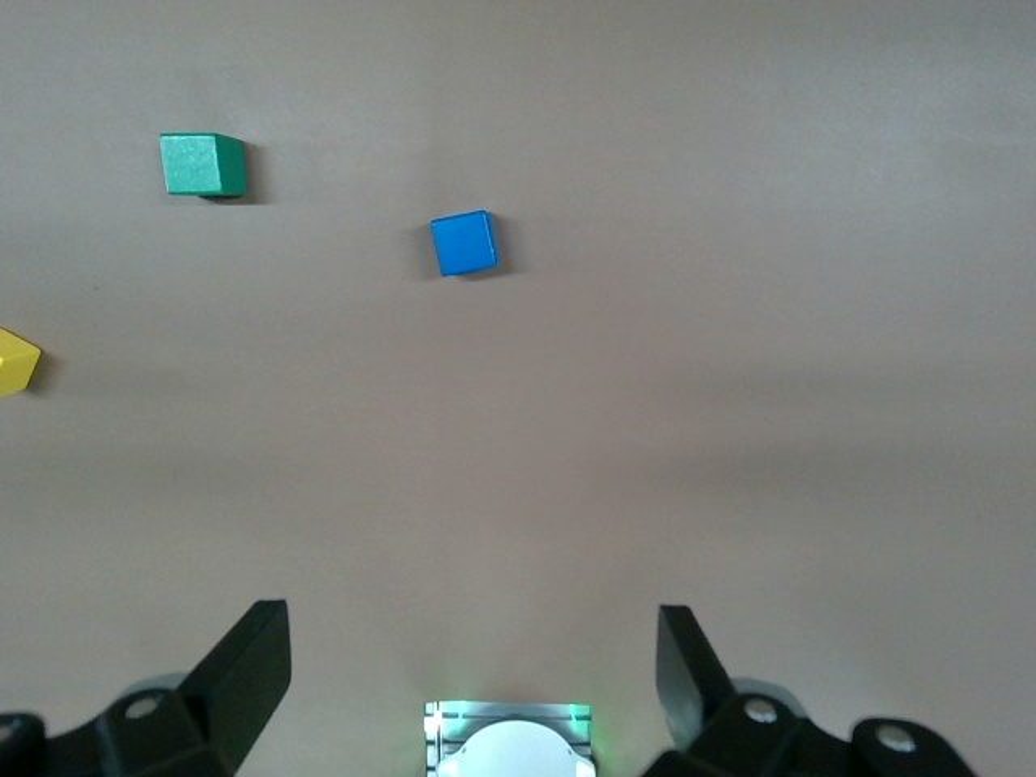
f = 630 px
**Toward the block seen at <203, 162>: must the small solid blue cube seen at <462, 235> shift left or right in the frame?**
left

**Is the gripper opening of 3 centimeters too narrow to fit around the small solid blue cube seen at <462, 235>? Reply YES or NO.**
YES.

